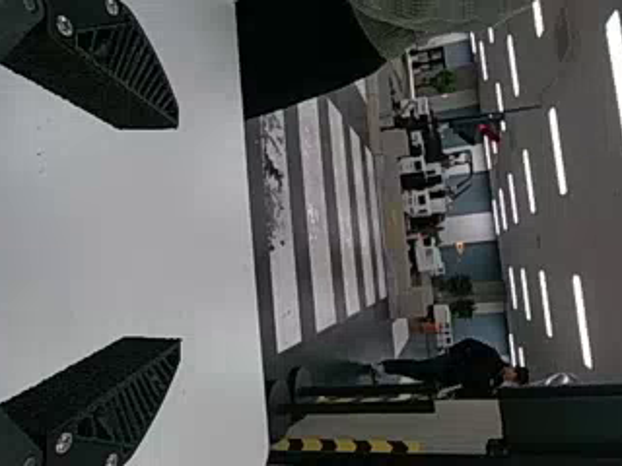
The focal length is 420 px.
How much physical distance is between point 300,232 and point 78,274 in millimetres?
2761

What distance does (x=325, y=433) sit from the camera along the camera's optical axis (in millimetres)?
2466

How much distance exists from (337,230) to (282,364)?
1773 millimetres

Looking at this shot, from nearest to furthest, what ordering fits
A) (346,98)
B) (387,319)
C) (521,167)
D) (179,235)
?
1. (179,235)
2. (346,98)
3. (387,319)
4. (521,167)

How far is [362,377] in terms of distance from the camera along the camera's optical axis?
174.82 inches

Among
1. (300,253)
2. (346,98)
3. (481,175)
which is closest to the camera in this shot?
(300,253)

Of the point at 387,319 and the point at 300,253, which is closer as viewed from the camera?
the point at 300,253

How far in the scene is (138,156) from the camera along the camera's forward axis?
0.486 m

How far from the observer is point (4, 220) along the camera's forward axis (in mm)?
336

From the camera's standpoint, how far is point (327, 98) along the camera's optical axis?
14.213 feet

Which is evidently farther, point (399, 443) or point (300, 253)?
point (300, 253)

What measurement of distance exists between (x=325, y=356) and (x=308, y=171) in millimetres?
1496

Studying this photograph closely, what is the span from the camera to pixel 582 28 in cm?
445.2

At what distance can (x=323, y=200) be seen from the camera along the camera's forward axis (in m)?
3.787

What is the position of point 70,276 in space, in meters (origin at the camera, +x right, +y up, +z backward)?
(-0.213, -0.039, -0.385)

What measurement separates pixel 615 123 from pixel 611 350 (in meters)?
2.582

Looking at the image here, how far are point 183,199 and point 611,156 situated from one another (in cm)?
480.7

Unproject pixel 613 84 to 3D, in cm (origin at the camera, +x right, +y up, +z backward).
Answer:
(287.7, 141.8, -383.2)

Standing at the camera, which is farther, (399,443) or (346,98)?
(346,98)

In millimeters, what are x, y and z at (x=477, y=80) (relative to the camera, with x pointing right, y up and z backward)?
(3388, 3113, -8388)

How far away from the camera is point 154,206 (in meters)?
0.500

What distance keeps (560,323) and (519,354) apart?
7.264 feet

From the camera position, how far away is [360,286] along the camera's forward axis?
189.97 inches
